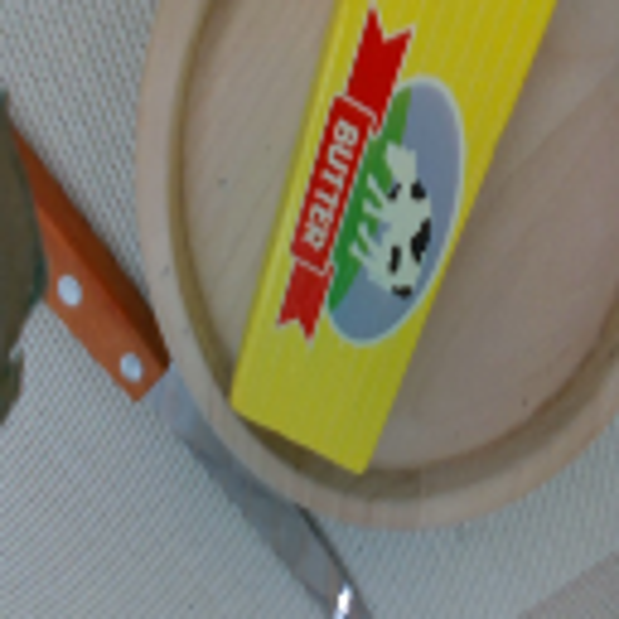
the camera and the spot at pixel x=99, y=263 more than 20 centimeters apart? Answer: no
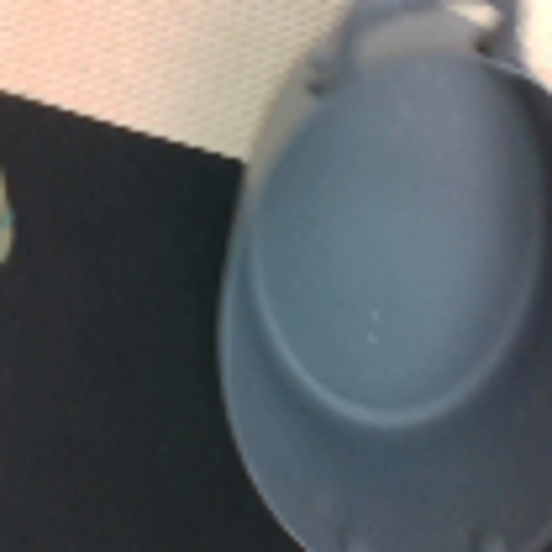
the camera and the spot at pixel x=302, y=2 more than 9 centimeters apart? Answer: yes
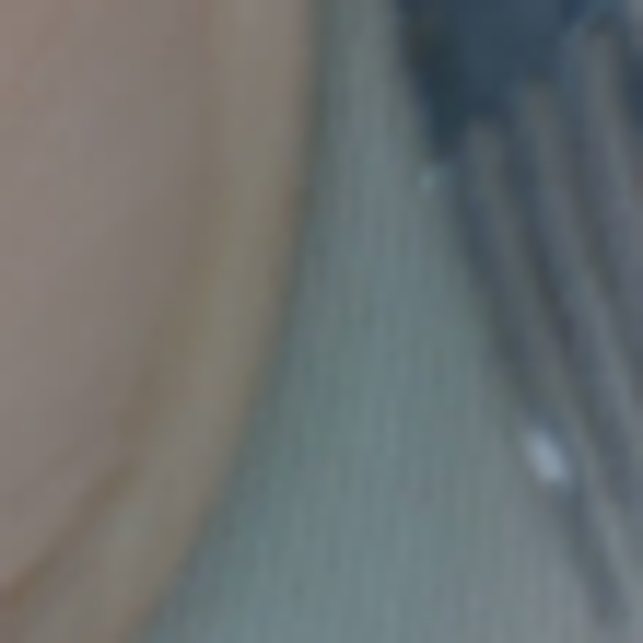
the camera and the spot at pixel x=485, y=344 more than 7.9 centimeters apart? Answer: yes
